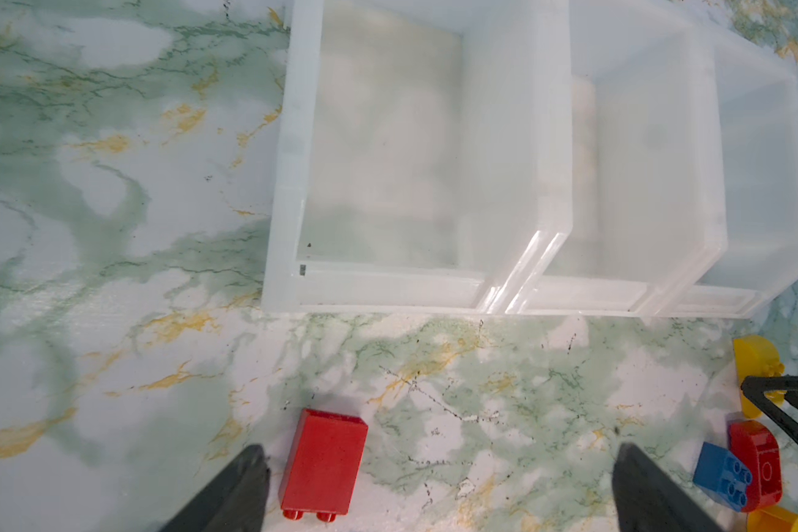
Suppose the blue brick at (721,474) doesn't move. Would the red lego at (329,435) have to travel farther from the camera or closer to the camera to reach it? Farther.
Centring the blue brick at (721,474) horizontally in the frame: does it need to travel right or left? Left.
left or right: which way does the red lego at (329,435) go to reach the blue brick at (721,474)? Right.
In the robot's view, is the red lego at (329,435) wider than 70 mm? No.
